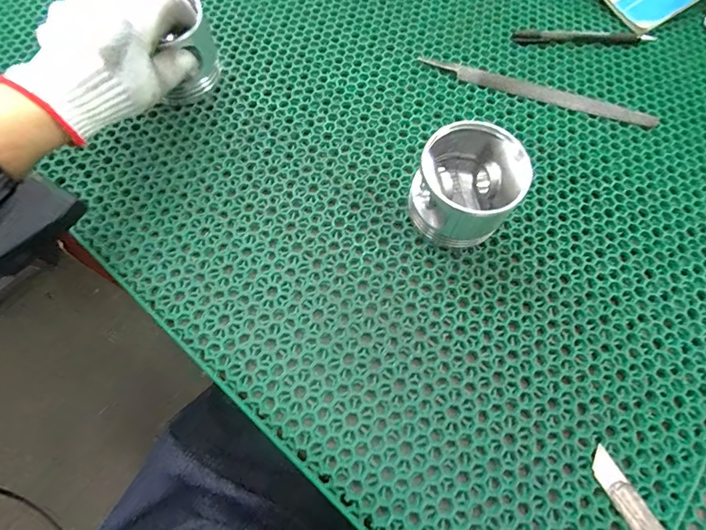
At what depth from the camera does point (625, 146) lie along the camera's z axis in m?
0.36

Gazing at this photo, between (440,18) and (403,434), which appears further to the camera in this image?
(440,18)

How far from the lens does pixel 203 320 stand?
0.30 meters

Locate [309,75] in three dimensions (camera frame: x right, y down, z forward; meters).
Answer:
(-0.045, -0.198, 0.393)

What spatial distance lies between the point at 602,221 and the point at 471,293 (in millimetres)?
141

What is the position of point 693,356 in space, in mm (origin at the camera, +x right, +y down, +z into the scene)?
(265, 71, 291)

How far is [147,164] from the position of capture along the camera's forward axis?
0.35 meters

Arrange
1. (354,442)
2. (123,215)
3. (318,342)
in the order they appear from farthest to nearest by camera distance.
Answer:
(123,215) → (318,342) → (354,442)

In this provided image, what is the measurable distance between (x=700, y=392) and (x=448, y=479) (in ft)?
0.67

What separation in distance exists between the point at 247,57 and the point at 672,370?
481 mm

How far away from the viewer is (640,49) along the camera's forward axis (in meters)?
0.41

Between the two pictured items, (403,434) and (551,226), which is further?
(551,226)

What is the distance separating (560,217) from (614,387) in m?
0.15

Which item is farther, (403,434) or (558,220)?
(558,220)

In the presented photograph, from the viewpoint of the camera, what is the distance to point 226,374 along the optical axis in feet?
0.93

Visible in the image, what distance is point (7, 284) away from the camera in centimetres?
93.7

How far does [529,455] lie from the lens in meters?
0.27

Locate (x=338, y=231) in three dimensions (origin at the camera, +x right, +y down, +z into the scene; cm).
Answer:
(-1.3, -3.0, 32.8)

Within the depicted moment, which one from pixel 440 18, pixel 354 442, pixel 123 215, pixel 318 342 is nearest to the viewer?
pixel 354 442

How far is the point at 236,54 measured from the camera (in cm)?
40.0

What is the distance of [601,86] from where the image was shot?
15.43 inches

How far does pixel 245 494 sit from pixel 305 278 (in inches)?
9.23

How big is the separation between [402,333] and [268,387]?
11.0cm
